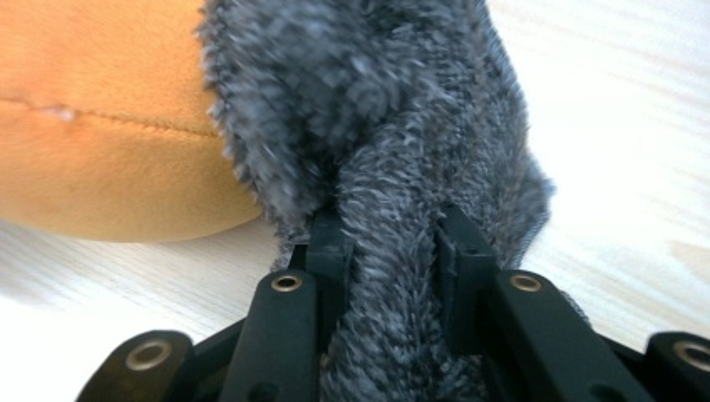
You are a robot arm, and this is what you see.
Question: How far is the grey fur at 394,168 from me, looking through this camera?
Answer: 8.3 cm

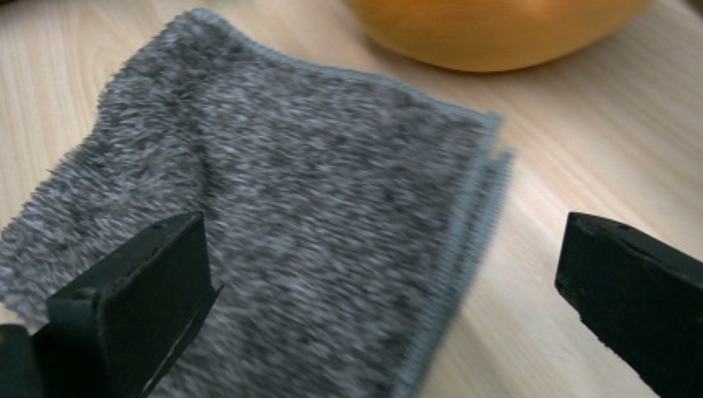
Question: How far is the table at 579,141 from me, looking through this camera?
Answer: 15.5 cm

